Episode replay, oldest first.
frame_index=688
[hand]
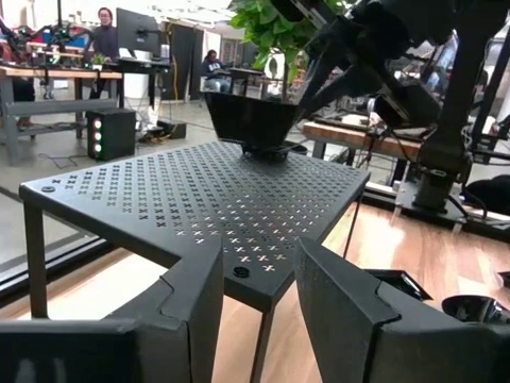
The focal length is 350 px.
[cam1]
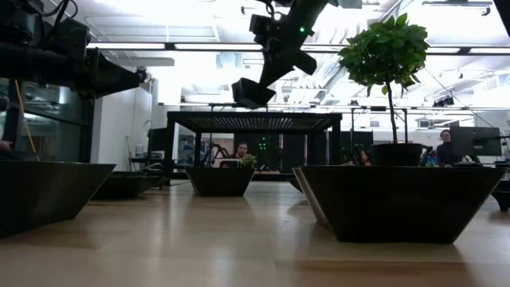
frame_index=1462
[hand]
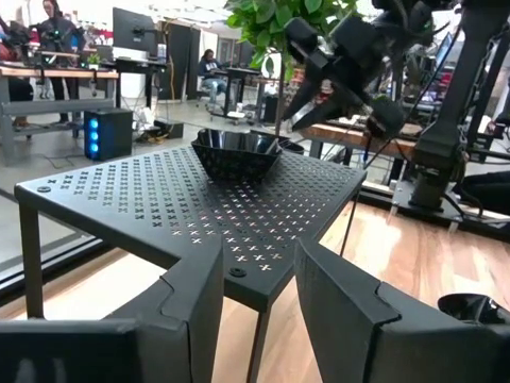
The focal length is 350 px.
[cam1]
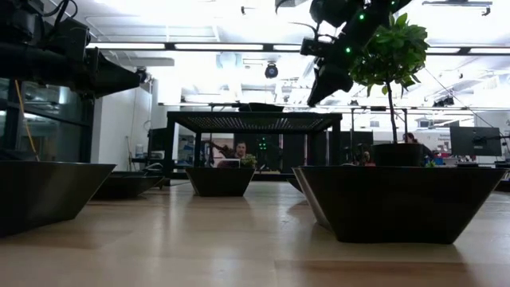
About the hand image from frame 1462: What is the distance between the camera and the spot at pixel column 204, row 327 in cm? approx. 6.8cm
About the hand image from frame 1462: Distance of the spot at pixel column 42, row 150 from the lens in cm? approx. 338.5cm
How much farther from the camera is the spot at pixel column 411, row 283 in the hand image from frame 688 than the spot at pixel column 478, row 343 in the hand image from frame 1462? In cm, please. 40.5cm
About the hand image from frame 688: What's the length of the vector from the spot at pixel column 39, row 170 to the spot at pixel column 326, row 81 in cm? approx. 321.8cm
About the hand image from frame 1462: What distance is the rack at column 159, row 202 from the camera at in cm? approx. 27.5cm
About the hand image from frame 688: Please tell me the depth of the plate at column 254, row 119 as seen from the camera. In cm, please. approx. 38.8cm
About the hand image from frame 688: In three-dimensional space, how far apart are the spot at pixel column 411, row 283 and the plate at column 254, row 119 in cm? approx. 28.6cm
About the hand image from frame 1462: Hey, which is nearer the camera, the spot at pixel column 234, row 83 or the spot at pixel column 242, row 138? the spot at pixel column 242, row 138
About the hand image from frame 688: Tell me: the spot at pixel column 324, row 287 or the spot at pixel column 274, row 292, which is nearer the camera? the spot at pixel column 324, row 287
